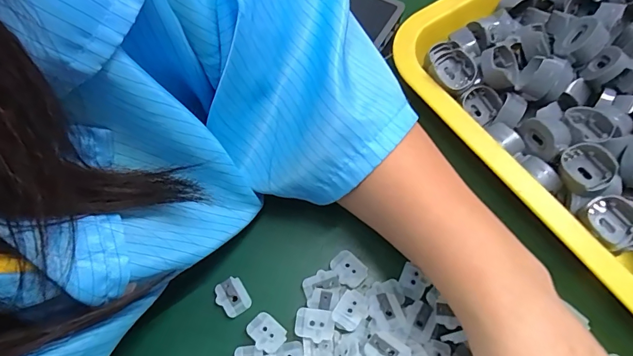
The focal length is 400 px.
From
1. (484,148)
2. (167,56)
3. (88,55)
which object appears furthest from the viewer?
(484,148)

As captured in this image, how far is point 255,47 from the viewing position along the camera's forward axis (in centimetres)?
20.4

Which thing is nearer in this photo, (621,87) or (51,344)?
(51,344)

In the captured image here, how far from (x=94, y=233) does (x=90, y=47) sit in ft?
0.255

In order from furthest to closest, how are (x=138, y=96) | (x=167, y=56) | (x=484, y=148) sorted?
(x=484, y=148) > (x=167, y=56) > (x=138, y=96)

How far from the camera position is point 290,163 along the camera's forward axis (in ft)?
0.732

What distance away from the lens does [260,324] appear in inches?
9.09

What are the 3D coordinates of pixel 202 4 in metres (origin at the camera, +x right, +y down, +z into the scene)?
(-0.054, -0.082, 0.190)

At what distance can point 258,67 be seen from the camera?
0.700 feet

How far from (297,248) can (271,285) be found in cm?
2.7

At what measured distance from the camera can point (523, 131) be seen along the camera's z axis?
0.254 metres

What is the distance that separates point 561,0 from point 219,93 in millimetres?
260

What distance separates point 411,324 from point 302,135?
12.0cm

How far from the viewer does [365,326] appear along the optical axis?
0.736 ft

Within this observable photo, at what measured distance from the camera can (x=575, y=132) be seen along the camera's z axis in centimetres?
24.2

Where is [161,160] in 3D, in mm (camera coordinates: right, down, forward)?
(-77, -9, 200)

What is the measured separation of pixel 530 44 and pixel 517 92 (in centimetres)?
4.0

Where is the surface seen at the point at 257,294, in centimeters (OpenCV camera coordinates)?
(-3.5, 6.9, 23.9)

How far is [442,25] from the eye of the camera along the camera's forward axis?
11.29 inches

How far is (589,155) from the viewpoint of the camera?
237 millimetres

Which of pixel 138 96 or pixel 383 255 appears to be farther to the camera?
pixel 383 255

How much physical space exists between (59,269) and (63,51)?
0.083 meters

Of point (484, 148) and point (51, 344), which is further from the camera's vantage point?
point (484, 148)
